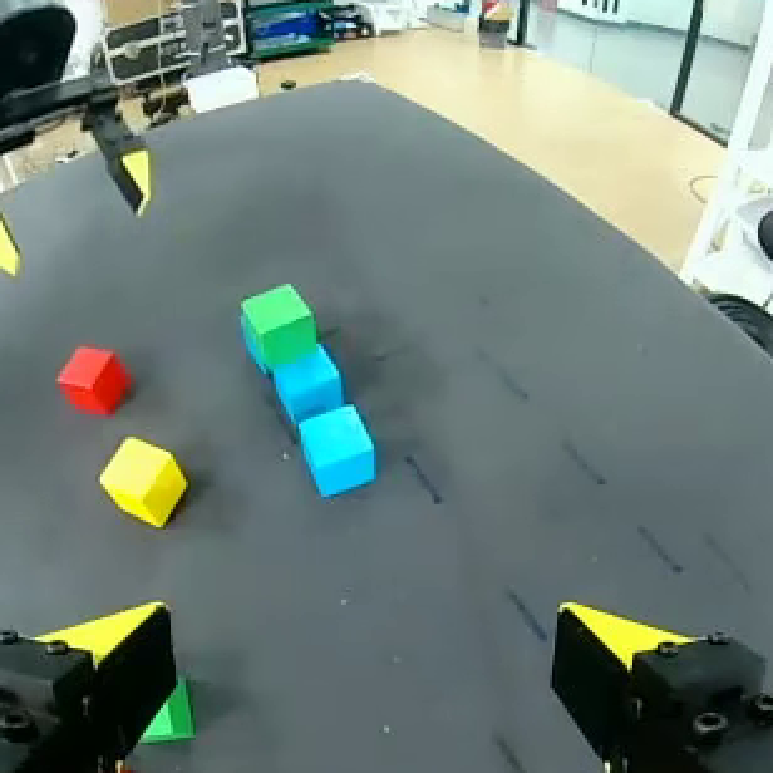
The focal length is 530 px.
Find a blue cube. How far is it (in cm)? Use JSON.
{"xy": [335, 442], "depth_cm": 25.5}
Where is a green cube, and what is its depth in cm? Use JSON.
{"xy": [279, 325], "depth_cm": 26.5}
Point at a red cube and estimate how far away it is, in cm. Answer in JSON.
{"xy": [96, 380], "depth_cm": 28.5}
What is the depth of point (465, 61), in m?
3.077
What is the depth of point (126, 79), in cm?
250.2
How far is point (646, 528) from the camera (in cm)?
25.7
